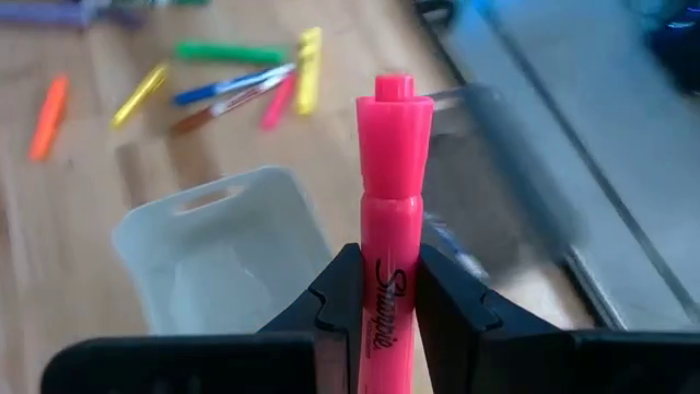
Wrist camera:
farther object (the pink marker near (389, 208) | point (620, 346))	The pink marker near (389, 208)
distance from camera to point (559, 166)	145 cm
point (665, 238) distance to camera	142 cm
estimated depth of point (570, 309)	39 cm
